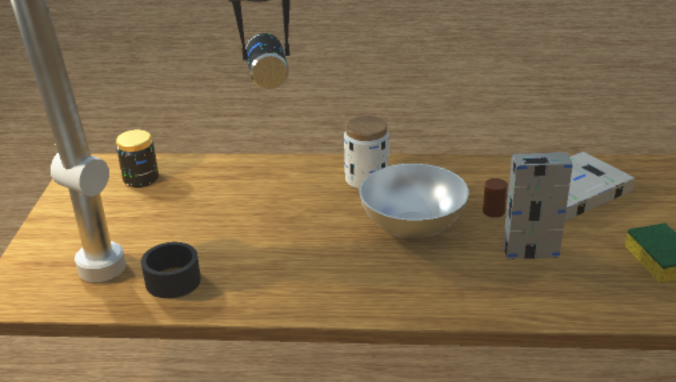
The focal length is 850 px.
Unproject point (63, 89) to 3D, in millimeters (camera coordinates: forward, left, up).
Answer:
(1228, 399, 147)

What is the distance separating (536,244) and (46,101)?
0.80 m

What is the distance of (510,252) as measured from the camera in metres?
1.41

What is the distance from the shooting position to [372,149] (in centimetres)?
157.4

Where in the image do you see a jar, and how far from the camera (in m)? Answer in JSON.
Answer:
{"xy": [366, 148], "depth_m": 1.571}

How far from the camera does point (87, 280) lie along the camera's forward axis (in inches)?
54.86

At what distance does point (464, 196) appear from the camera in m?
1.49

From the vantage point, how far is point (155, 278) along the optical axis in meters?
1.34

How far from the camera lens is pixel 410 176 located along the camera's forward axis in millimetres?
1565

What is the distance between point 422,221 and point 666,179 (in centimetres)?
53.8

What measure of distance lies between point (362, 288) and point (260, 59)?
0.50m

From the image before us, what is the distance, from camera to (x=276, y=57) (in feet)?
5.26

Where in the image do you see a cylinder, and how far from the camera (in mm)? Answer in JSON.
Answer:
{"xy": [495, 197], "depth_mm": 1508}

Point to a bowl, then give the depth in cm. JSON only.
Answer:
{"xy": [414, 198], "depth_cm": 156.2}

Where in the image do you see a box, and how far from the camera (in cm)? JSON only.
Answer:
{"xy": [536, 205], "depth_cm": 136.6}

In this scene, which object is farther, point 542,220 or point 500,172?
point 500,172

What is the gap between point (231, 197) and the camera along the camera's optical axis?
1.61m

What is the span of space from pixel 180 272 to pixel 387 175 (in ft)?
1.42

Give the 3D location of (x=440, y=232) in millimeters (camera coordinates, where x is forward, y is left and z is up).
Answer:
(1457, -176, -71)

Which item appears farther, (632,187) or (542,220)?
(632,187)
